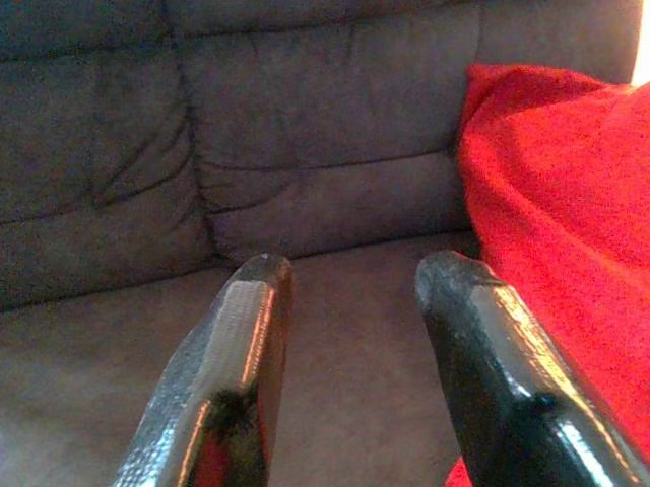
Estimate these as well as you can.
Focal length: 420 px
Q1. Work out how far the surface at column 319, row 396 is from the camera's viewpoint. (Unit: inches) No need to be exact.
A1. roughly 16 in

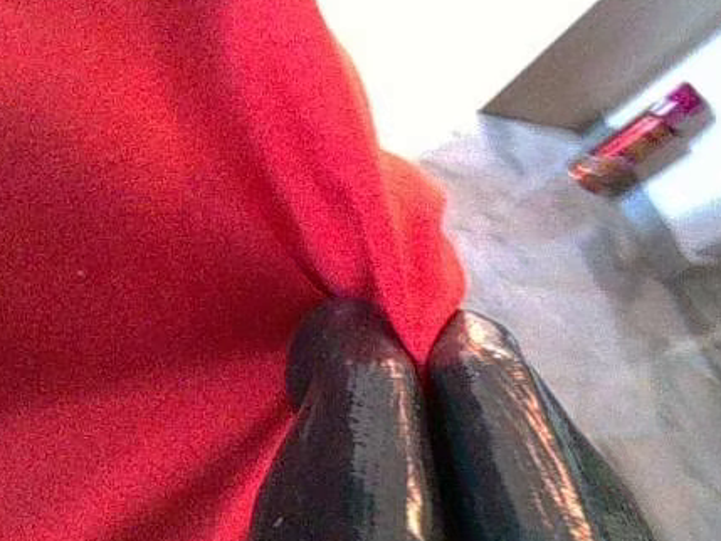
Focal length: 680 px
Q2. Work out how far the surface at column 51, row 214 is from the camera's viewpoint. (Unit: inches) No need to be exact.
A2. roughly 3 in

